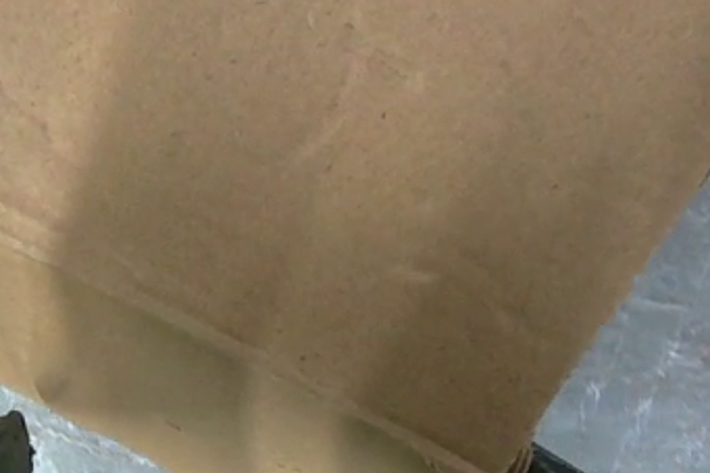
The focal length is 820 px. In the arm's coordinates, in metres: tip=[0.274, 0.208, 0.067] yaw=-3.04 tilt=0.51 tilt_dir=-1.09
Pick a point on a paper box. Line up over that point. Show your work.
Paper box: at (209, 92)
Spot straight below the gripper: (287, 321)
Gap right in the image ≈ 0.004 m
Gap up in the image ≈ 0.065 m
Image right, in the arm's axes = (cos(yaw), sin(yaw)) = (cos(-3.04), sin(-3.04)) = (-0.995, -0.101)
Image up, in the arm's axes = (-sin(yaw), cos(yaw)) = (0.101, -0.995)
Move = gap right × image right + gap up × image up = 0.004 × (-0.995, -0.101) + 0.065 × (0.101, -0.995) = (0.003, -0.065) m
Goal = tip + move = (0.274, 0.208) + (0.003, -0.065) = (0.277, 0.143) m
Distance to move = √(0.003² + (-0.065)²) = 0.065 m
Lined up before moving (within 0.02 m)? 0.065 ≥ 0.02, so no
